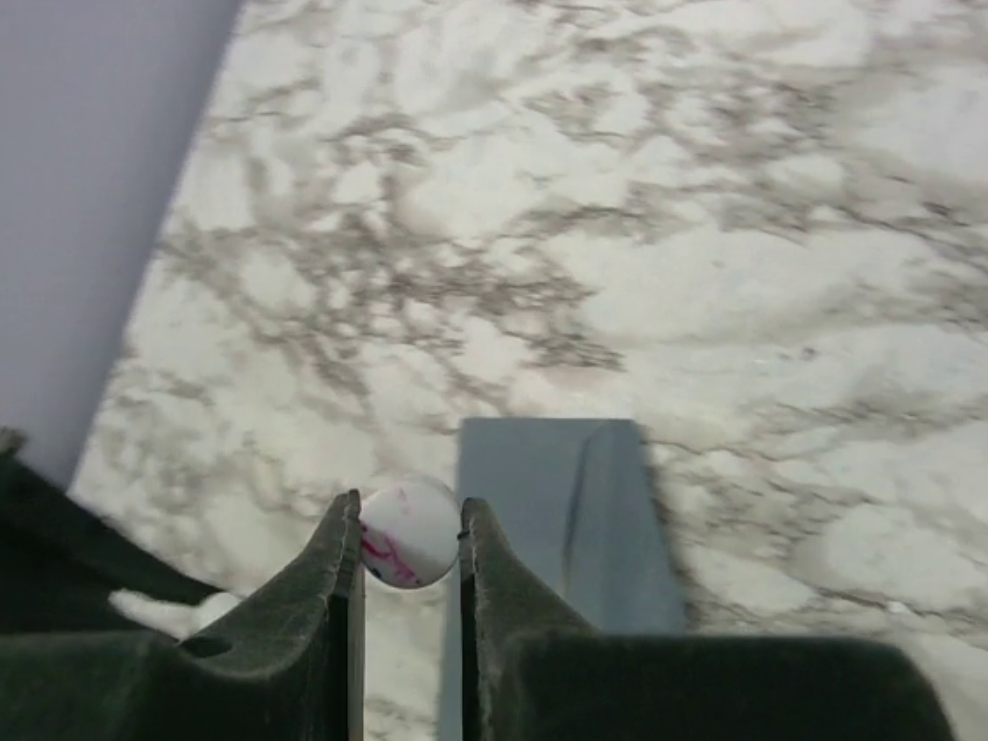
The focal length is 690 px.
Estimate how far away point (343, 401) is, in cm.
55.5
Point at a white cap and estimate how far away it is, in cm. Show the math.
Pixel: (408, 535)
Opposite edges: (406, 475), (415, 588)
Apparent size = √((415 - 406)² + (588 - 475)²) = 113 px
Real size ≈ 2.2 cm
Depth = focal length × real size / apparent size = 690 × 2.2 / 113 = 13.4 cm
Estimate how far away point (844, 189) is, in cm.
37.4
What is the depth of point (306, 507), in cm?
56.0
